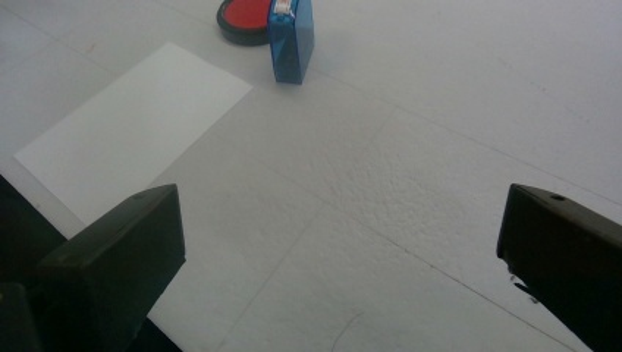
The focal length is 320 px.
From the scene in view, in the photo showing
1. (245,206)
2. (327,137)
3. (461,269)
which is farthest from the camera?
(327,137)

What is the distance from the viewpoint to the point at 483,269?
16.9 centimetres

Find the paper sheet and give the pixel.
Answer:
(132, 132)

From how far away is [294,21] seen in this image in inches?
8.00

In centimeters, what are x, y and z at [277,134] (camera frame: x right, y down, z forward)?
(-2.3, -2.9, 22.4)

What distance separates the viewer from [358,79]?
245 millimetres

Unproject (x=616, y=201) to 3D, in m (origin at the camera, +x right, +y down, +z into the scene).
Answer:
(0.177, 0.015, 0.183)

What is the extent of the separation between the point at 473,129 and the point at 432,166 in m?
0.04

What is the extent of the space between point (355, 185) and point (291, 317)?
0.09m

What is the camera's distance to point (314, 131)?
0.22 metres

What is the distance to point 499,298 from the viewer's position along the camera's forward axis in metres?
0.16

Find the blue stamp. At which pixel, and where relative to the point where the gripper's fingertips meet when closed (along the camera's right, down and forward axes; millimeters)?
(291, 40), offset (-22, -97, 101)

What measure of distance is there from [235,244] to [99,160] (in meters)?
0.12

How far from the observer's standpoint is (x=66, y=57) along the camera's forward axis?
284 mm

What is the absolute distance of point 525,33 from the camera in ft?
0.85

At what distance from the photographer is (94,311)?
0.06 meters

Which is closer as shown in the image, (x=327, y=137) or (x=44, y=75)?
(x=327, y=137)

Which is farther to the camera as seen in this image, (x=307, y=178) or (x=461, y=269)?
(x=307, y=178)

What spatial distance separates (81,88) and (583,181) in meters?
0.37
